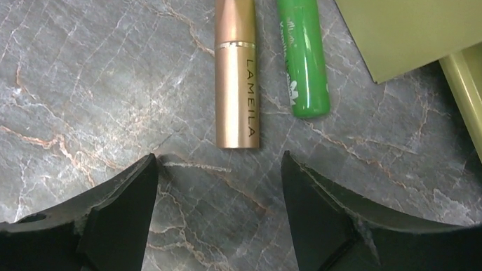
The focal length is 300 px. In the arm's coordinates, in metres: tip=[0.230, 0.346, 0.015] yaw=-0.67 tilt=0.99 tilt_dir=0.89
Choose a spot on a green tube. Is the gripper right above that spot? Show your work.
Green tube: at (303, 45)
Going straight down, the gripper lands at: (219, 160)
Offset right in the image ≈ 0.040 m
Offset up in the image ≈ 0.054 m
Image right, in the arm's axes = (cos(yaw), sin(yaw)) = (cos(-0.67), sin(-0.67)) = (0.784, -0.621)
Image up, in the arm's axes = (-sin(yaw), cos(yaw)) = (0.621, 0.784)
Move = offset right · image right + offset up · image up = 0.040 · (0.784, -0.621) + 0.054 · (0.621, 0.784) = (0.065, 0.017) m
Goal = tip + move = (0.230, 0.346) + (0.065, 0.017) = (0.295, 0.363) m
Distance to move = √(0.065² + 0.017²) = 0.067 m
Lined up (within 0.02 m)? 0.067 ≥ 0.02, so no
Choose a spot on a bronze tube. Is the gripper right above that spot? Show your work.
Bronze tube: at (236, 66)
Going straight down, the gripper lands at: (219, 160)
Offset right in the image ≈ 0.009 m
Offset up in the image ≈ 0.044 m
Image right, in the arm's axes = (cos(yaw), sin(yaw)) = (cos(-0.67), sin(-0.67)) = (0.784, -0.621)
Image up, in the arm's axes = (-sin(yaw), cos(yaw)) = (0.621, 0.784)
Move = offset right · image right + offset up · image up = 0.009 · (0.784, -0.621) + 0.044 · (0.621, 0.784) = (0.034, 0.029) m
Goal = tip + move = (0.230, 0.346) + (0.034, 0.029) = (0.264, 0.375) m
Distance to move = √(0.034² + 0.029²) = 0.045 m
Lined up (within 0.02 m)? 0.045 ≥ 0.02, so no
